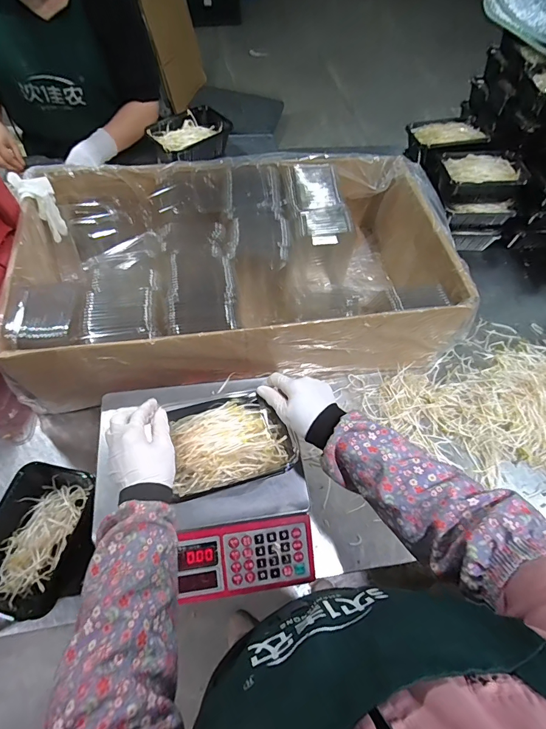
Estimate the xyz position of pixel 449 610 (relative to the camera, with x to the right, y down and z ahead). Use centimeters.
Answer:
(14.4, 20.1, 31.2)

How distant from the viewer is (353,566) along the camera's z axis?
23.33 inches

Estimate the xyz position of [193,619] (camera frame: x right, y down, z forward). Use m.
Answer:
(-0.250, 0.797, 1.193)

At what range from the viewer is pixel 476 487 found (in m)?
0.421

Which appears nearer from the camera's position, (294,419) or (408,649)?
(408,649)

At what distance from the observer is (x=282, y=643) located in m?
0.357

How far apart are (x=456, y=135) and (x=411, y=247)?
327 mm

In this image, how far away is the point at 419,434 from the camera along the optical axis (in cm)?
70.8

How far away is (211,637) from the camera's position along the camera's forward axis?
46.83 inches

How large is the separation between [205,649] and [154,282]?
1152mm

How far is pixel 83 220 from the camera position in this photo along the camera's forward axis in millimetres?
757

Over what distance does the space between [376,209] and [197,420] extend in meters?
0.689

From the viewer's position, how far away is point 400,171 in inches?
30.96

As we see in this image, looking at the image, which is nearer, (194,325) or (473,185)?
(194,325)

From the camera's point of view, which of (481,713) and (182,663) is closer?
(481,713)

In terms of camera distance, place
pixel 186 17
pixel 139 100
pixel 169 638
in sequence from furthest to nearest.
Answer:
pixel 186 17
pixel 139 100
pixel 169 638

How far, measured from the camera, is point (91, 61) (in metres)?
0.917

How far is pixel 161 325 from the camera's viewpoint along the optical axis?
22.76 inches

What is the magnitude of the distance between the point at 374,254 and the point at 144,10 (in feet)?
6.989

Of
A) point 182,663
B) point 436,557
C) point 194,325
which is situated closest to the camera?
point 436,557

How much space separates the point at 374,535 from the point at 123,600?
41.7cm

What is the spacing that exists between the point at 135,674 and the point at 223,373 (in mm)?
415

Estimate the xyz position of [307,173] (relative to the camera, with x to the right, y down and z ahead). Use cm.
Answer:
(7.1, -39.0, 77.9)
